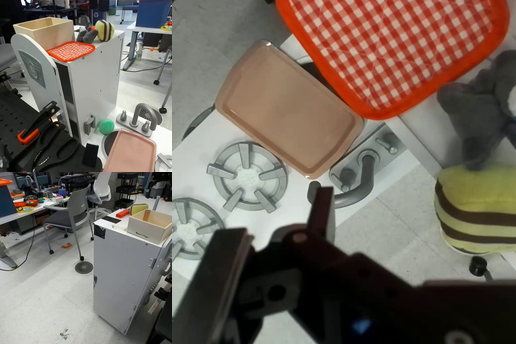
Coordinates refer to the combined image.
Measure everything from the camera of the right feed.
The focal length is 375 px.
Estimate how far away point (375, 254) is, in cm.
125.6
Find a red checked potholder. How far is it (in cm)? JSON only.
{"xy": [391, 37], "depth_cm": 21.3}
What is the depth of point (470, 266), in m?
1.223
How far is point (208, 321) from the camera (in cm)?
8.1
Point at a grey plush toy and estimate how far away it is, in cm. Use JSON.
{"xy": [478, 113], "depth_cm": 20.4}
